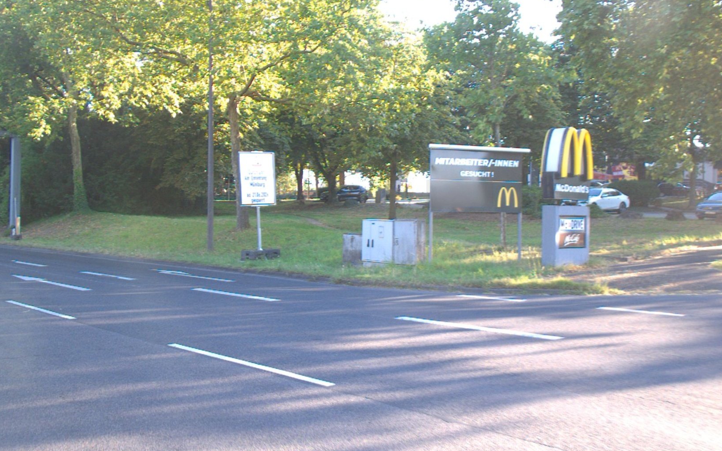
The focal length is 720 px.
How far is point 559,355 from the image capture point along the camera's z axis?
26.3 ft

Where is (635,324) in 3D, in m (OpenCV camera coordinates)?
(3.93, 1.35, 10.27)

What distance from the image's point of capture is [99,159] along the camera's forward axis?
44.8 metres

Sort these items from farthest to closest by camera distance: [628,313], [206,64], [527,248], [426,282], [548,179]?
[206,64] → [527,248] → [548,179] → [426,282] → [628,313]

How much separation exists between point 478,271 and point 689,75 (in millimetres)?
14490

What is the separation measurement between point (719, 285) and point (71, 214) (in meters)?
36.3

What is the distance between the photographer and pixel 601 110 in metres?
55.6

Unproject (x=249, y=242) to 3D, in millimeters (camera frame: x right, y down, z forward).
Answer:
(-4238, 597, 27152)

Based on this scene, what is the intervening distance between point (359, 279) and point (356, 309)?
5033mm

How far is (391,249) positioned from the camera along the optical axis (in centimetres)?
1872

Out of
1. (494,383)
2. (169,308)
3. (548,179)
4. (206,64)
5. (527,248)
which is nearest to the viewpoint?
(494,383)

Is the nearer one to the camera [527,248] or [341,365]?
[341,365]

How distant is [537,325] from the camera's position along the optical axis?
33.6ft

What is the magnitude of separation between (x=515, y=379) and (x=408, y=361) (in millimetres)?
1328

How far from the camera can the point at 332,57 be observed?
22085 millimetres

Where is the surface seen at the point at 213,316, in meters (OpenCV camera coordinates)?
(-2.37, 1.39, 11.55)

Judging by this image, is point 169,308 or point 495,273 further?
point 495,273

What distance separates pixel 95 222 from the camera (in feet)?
130

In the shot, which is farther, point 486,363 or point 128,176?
point 128,176

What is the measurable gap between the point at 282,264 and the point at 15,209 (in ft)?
101

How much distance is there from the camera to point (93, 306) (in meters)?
12.6

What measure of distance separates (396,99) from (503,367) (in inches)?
855

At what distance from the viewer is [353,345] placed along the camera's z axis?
28.4 feet
